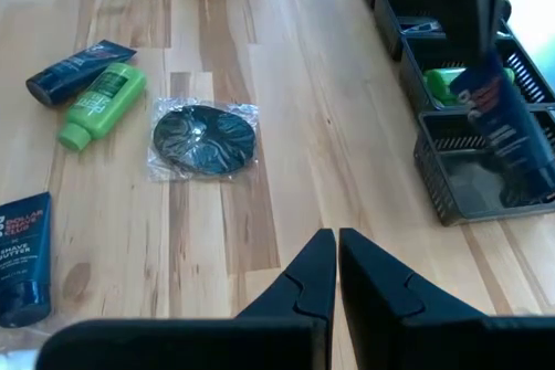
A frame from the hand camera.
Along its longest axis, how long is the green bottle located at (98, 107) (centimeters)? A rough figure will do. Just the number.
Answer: 10
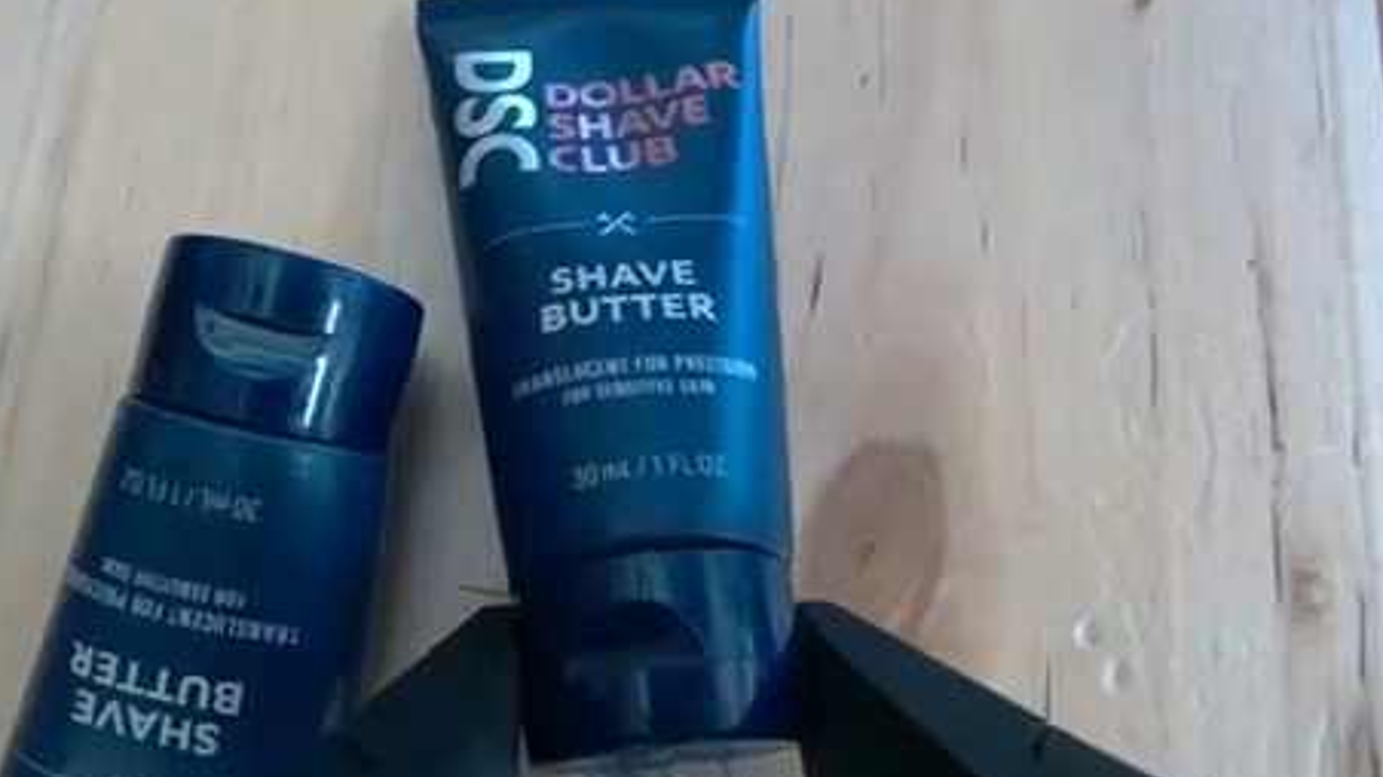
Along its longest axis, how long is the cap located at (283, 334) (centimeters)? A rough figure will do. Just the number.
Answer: 3
